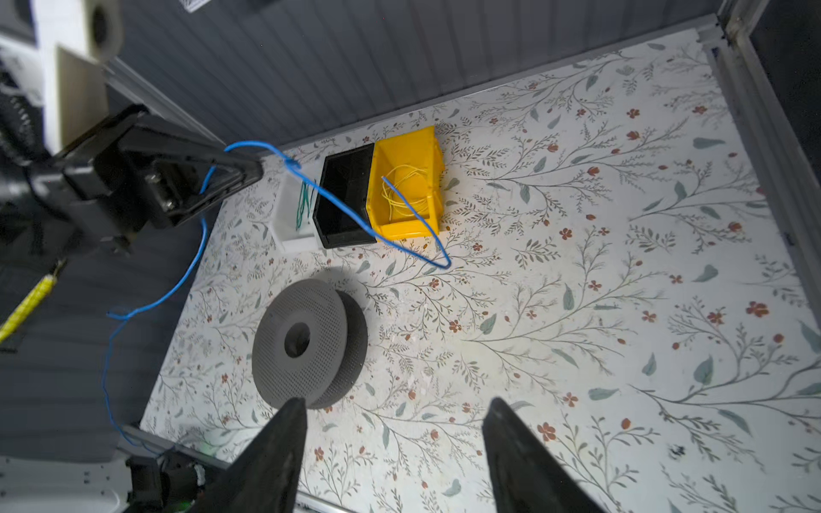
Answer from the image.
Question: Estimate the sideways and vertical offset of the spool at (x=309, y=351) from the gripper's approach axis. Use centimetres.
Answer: left 13.5, down 25.7

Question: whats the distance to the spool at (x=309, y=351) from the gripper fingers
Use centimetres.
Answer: 40.7

